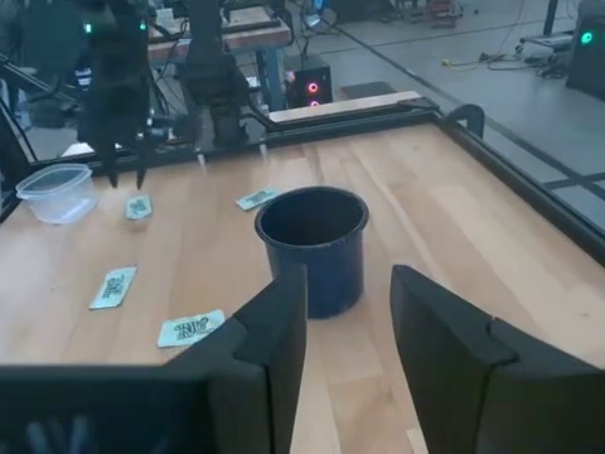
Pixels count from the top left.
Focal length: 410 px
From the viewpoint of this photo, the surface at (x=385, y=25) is 5.11 metres away.
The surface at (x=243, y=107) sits 0.72 metres from the camera.
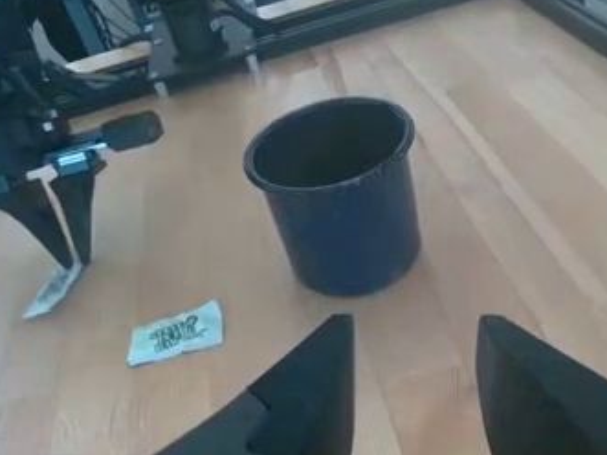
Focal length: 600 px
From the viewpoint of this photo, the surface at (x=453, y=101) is 0.53 metres away.
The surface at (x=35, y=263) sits 0.49 metres from the camera.
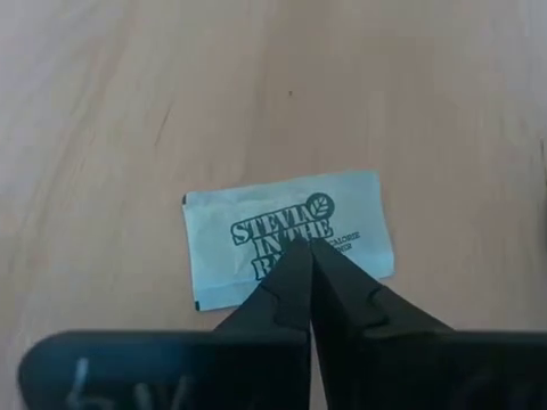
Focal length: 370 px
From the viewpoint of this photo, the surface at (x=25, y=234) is 0.10 metres away.
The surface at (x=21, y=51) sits 0.11 metres from the camera.
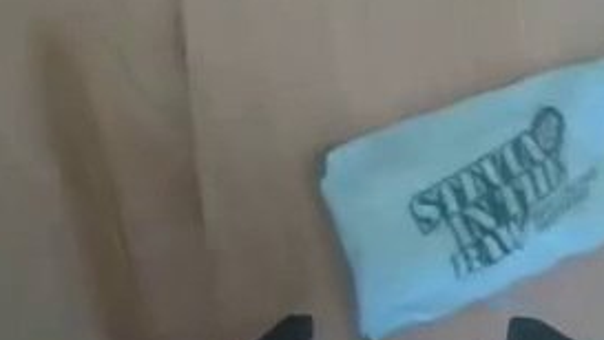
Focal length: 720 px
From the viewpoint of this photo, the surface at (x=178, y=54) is 0.10 metres away.
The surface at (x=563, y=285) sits 0.13 metres from the camera.
